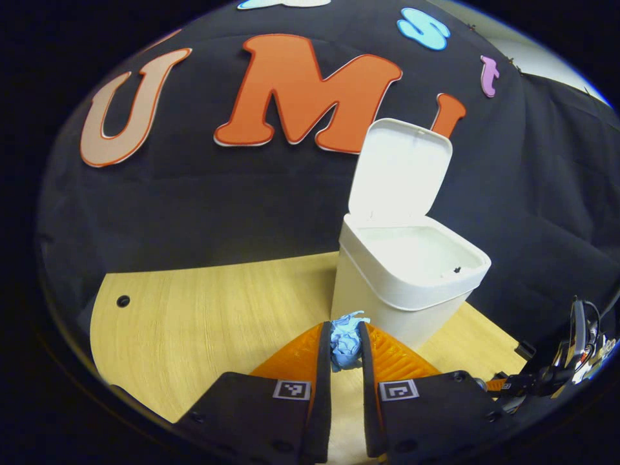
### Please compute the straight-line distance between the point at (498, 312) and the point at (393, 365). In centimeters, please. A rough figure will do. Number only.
76

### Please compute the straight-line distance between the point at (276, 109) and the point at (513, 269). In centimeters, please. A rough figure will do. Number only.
83

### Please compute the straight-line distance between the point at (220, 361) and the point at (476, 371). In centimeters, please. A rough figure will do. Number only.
40

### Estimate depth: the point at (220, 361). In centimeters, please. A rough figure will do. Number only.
22

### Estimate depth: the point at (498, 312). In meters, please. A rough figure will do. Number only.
0.45

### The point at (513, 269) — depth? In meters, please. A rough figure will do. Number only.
0.44

